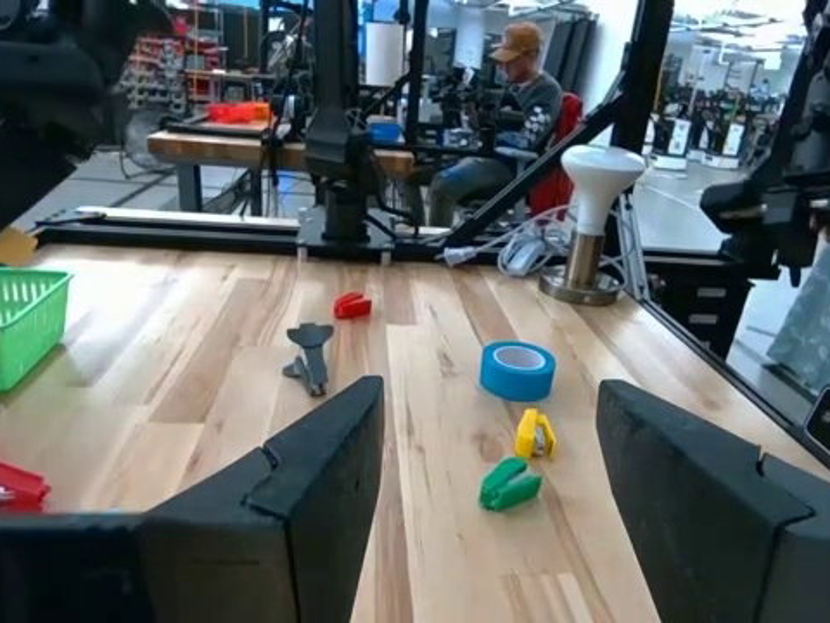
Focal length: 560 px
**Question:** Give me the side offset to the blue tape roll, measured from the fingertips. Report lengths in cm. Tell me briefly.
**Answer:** 5.1cm to the right to line up with the blue tape roll.

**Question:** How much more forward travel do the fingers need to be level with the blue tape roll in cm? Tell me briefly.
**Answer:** It's 33.9cm.

